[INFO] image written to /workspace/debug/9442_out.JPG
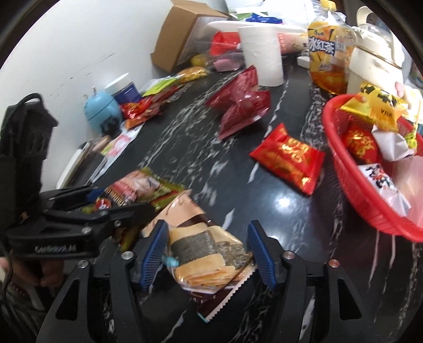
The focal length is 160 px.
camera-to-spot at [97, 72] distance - 29.2 cm
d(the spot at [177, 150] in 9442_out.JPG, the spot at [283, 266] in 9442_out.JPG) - 19.4 cm
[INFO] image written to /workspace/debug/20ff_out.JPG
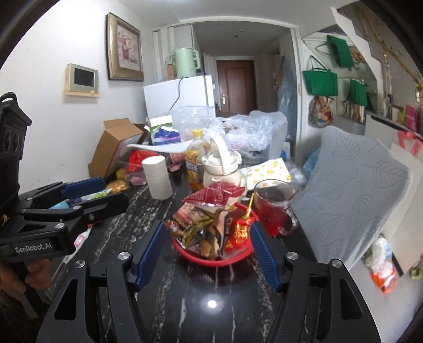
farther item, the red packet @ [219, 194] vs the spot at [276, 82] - the spot at [276, 82]
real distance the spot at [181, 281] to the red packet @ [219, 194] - 18.5 cm
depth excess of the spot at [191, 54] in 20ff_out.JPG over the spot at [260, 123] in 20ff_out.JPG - 13.5 cm
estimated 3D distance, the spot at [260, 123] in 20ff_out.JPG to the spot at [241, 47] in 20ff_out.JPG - 284.6 cm
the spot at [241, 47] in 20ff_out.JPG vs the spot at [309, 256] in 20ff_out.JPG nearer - the spot at [309, 256] in 20ff_out.JPG
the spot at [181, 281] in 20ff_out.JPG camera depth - 26.8 cm
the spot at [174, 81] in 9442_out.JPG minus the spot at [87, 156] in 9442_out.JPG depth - 5.2 cm
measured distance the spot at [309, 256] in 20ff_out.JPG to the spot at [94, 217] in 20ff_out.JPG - 37.2 cm
